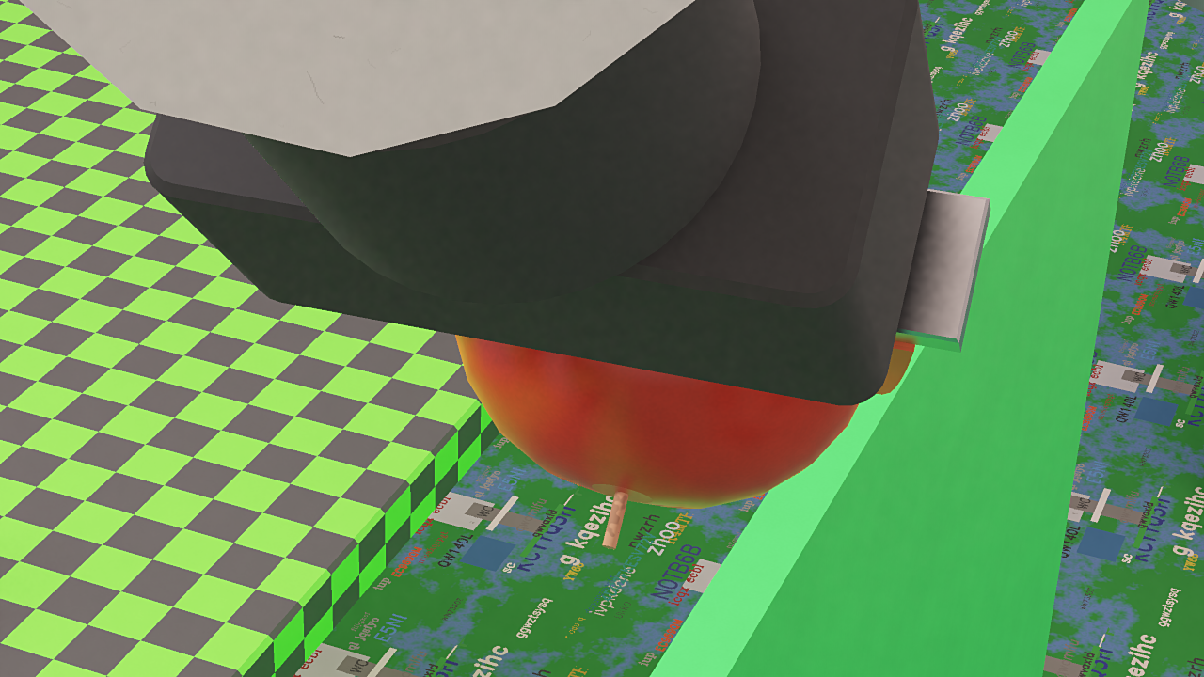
Between the spot at <789, 660> and the spot at <514, 99>, the nearer to the camera turns out to be the spot at <514, 99>.
From the camera's viewpoint, the farther of the spot at <984, 228> and the spot at <564, 551> is the spot at <564, 551>.
From the lens, the spot at <53, 40> is about 133 cm away.
